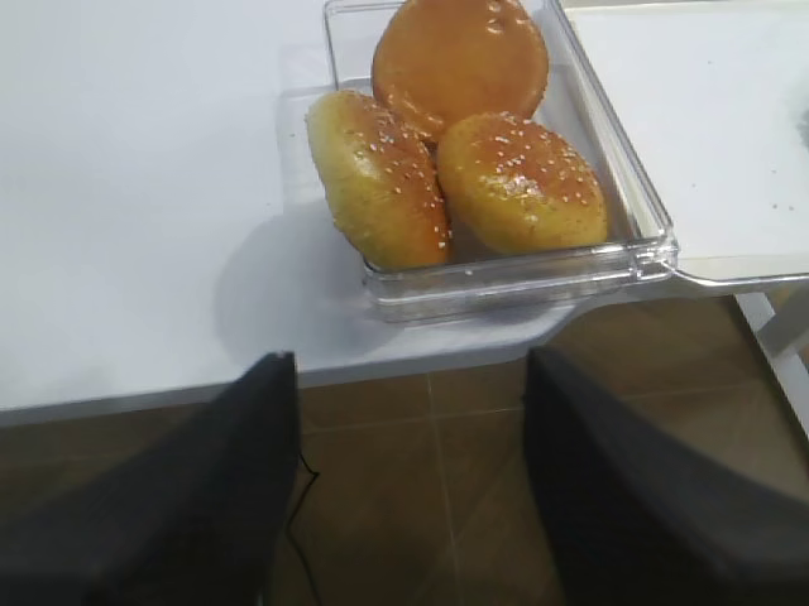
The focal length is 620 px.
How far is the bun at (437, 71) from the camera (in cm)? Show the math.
Actual size ≈ 9.6 cm
Edge pixels: (372, 71), (547, 71)
Apparent size = 547 - 372 = 175 px
Depth = focal length * actual size / apparent size = 620 * 9.6 / 175 = 34.0 cm
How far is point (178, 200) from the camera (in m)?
0.334
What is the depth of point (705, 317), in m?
1.282
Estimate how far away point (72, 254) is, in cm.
31.4
